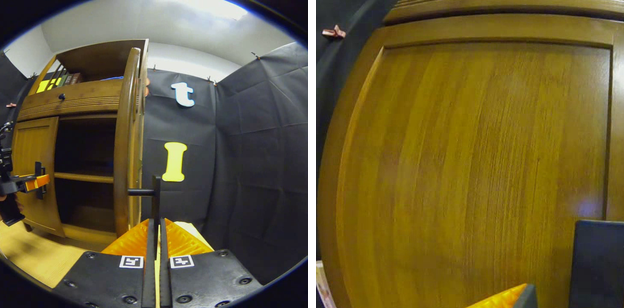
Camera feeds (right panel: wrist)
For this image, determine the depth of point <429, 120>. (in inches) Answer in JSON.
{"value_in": 7.8}
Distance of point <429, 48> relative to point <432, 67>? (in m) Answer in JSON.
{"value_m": 0.025}
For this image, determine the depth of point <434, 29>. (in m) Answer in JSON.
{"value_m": 0.219}
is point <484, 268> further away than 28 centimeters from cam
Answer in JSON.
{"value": false}
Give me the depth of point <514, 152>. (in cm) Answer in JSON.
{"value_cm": 17.1}
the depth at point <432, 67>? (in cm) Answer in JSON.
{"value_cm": 21.1}
